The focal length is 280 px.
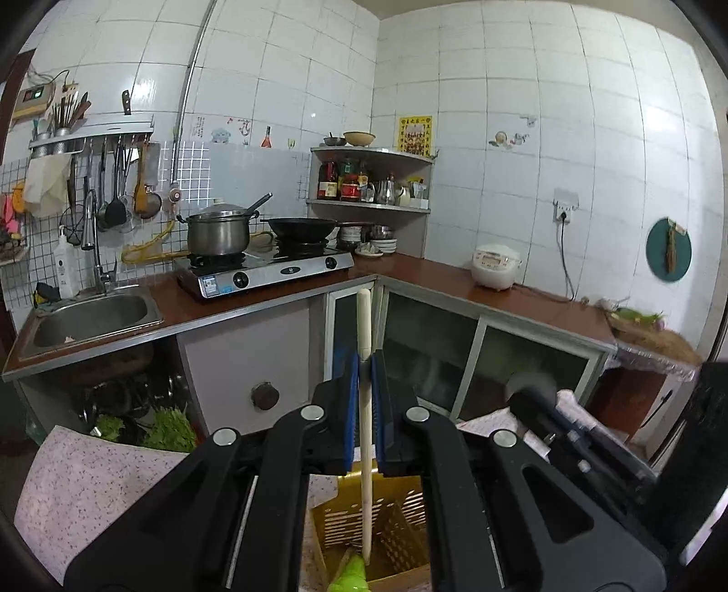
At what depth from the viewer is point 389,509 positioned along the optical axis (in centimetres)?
19.5

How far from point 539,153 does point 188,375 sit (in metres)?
1.850

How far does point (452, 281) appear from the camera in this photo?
4.286 feet

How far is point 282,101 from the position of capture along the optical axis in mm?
1231

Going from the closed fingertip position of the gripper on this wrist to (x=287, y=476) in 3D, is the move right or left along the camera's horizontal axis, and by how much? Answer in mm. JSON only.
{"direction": "left", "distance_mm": 17}

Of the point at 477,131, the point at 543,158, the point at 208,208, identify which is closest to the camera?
the point at 208,208

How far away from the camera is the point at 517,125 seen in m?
1.206

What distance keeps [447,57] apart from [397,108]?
1.747ft

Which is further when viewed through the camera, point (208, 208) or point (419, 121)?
point (419, 121)

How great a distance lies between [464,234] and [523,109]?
34.02 inches

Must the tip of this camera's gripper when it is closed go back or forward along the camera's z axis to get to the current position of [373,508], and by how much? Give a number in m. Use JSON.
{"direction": "forward", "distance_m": 0.057}

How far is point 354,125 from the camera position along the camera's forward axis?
1695 mm

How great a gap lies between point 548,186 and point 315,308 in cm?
133.8

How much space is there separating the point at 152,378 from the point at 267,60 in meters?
1.664

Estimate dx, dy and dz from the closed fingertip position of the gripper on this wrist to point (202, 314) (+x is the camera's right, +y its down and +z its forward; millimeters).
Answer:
(-456, 34, 572)

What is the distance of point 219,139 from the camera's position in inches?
41.46

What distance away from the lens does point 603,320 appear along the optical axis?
93.7 cm

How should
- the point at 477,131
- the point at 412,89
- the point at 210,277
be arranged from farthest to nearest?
the point at 412,89 → the point at 477,131 → the point at 210,277

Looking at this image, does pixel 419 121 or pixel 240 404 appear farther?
pixel 419 121

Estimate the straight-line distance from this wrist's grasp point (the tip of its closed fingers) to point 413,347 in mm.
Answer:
1235

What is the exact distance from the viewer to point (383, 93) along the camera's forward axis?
65.87 inches

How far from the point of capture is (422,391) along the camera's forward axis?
132.4 cm

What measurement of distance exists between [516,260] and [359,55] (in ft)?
5.714

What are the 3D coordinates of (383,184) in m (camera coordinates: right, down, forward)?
(0.116, -0.604, 1.530)

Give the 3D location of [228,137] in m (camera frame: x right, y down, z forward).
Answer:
(-0.645, -0.730, 1.086)

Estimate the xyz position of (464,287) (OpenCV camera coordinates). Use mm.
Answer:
(459, -14, 1228)

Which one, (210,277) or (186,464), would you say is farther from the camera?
(210,277)
